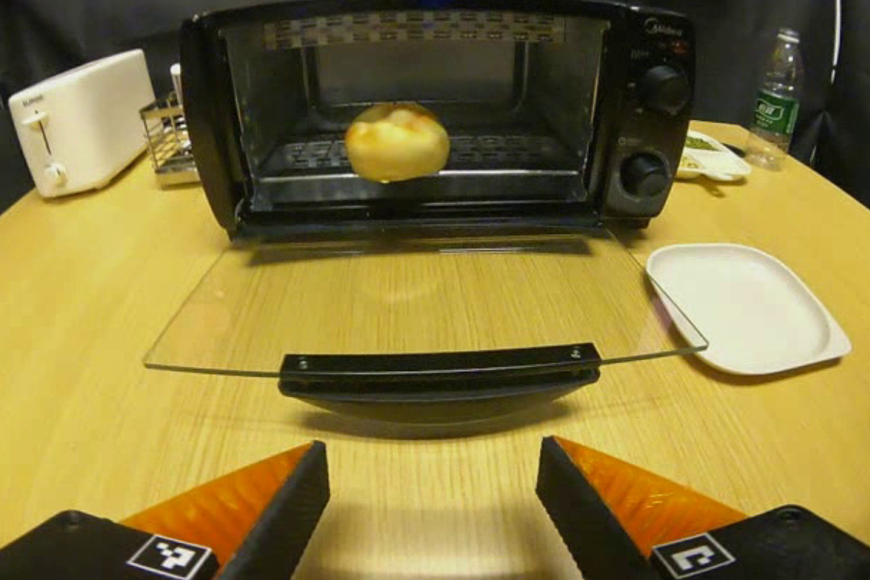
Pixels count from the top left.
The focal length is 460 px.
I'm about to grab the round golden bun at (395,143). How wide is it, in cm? 6.6 cm.
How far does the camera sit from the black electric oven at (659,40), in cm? 22.4 cm.
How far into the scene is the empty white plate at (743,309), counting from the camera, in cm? 25.3 cm.
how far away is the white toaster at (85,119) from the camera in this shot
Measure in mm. 349 mm.
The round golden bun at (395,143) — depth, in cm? 27.0 cm.
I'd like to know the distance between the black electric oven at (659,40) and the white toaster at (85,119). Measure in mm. 521 mm.
